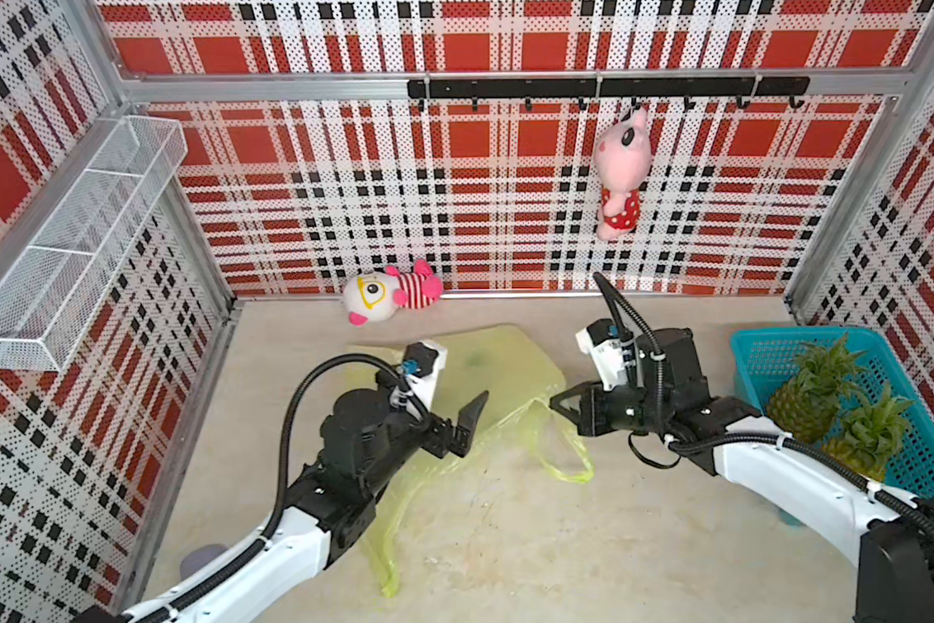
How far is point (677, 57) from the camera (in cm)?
90.3
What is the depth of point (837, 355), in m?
0.871
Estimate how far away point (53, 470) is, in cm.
79.3
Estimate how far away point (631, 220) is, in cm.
101.3
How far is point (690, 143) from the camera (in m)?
1.021
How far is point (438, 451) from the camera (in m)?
0.733
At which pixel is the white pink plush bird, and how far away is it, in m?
(369, 297), 1.141 m
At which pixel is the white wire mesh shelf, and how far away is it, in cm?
(35, 313), 70.2 cm
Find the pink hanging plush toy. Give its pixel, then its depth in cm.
(620, 153), 91.8 cm
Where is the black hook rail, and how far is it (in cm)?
(526, 90), 90.1 cm
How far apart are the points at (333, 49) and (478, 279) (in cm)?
52.4
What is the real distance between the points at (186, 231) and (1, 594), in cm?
64.0
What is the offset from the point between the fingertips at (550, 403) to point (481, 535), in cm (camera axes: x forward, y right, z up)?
5.8, -9.9, -20.6
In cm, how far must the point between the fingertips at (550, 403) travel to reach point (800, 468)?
36.7
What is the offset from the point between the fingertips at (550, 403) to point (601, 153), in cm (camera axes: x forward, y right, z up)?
8.4, 8.9, 38.2
